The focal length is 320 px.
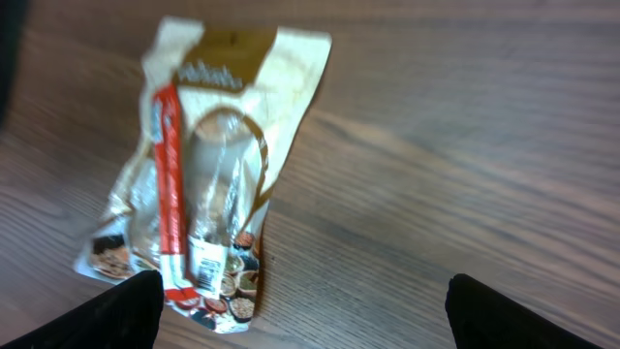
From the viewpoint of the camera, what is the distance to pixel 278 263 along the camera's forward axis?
9.21 inches

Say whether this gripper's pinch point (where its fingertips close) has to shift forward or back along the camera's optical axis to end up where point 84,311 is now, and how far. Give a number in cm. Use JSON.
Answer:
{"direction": "back", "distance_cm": 2.8}

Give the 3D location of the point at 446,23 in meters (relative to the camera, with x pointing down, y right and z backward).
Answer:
(-0.095, 0.089, -0.199)

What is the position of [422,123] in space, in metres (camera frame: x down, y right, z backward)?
(-0.032, 0.075, -0.203)

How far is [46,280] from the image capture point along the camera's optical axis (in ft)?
1.037

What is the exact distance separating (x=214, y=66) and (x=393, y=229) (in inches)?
6.81

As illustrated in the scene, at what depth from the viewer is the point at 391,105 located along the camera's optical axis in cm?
20.9

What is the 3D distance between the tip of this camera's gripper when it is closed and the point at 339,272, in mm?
131

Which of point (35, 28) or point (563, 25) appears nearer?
point (563, 25)

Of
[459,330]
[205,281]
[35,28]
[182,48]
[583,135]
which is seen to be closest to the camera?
[459,330]

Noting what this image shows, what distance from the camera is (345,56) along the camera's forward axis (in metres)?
0.220

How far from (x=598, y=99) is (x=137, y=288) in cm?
23.7

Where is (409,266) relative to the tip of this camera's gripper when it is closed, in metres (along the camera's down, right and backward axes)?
(0.026, 0.067, -0.109)

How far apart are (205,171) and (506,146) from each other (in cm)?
19.8

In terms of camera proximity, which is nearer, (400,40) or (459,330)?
(459,330)

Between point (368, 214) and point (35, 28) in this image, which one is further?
point (35, 28)

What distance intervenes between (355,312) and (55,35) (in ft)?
1.263

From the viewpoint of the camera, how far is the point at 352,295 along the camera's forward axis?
21.6 centimetres

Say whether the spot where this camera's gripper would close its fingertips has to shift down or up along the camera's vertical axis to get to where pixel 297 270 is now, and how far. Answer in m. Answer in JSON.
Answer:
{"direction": "down", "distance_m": 0.036}

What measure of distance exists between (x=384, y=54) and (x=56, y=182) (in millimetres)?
333

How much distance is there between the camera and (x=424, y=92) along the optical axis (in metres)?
0.203

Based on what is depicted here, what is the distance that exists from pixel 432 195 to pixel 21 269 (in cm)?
41.1

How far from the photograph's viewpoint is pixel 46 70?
0.319 metres

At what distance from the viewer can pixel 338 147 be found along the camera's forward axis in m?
0.220

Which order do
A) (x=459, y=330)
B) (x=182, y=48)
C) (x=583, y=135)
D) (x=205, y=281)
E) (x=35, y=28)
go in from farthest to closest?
(x=35, y=28) > (x=182, y=48) > (x=205, y=281) > (x=583, y=135) > (x=459, y=330)

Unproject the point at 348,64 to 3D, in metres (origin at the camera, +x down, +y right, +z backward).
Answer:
(-0.076, 0.029, -0.219)

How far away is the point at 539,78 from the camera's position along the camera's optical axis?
0.182 m
